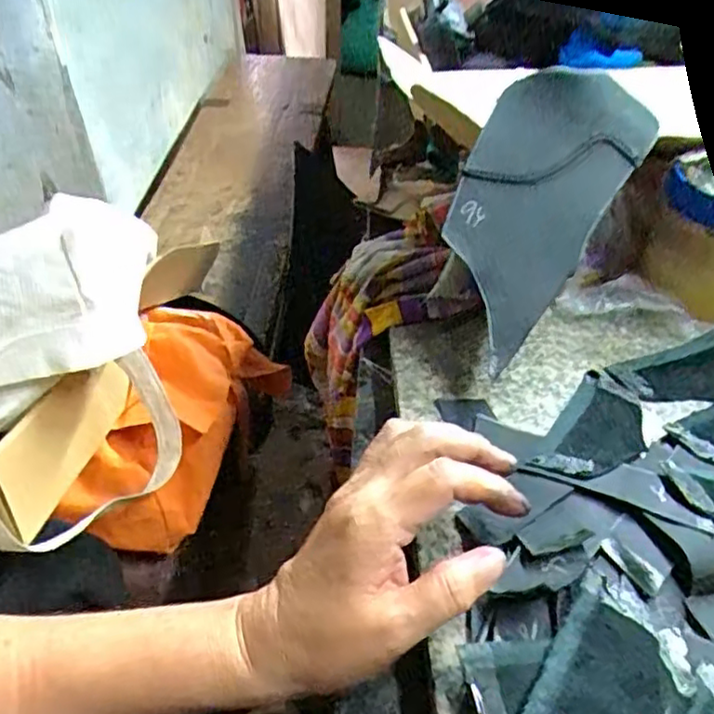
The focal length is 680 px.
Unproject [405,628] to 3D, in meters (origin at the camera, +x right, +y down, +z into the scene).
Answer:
(0.019, 0.108, 0.270)

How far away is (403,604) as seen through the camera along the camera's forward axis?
0.891ft

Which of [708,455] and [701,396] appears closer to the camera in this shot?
[708,455]

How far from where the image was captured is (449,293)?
17.52 inches

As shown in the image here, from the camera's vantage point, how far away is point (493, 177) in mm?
389

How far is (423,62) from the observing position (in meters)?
0.655

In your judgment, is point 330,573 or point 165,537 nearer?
point 330,573

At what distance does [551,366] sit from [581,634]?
0.178 m

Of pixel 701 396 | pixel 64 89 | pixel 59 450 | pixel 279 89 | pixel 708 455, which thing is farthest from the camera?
pixel 279 89

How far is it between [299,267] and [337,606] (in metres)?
0.687

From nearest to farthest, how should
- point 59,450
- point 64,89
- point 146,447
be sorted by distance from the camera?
1. point 59,450
2. point 146,447
3. point 64,89

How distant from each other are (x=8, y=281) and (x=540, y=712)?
1.291ft

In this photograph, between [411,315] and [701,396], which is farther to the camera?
[411,315]

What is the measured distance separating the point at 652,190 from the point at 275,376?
39.6 cm

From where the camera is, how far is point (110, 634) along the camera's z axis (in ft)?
0.980

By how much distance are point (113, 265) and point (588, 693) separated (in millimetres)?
421

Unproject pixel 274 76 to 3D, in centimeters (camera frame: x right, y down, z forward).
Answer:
(-17.2, -58.7, 142.7)

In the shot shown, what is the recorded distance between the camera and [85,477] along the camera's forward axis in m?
0.536

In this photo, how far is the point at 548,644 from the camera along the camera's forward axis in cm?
27.4

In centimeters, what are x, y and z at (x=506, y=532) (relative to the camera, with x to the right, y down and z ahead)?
(6.9, 8.1, 31.6)

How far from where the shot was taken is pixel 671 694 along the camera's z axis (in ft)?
0.855

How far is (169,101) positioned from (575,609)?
4.845ft

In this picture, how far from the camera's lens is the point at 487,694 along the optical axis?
0.869 ft
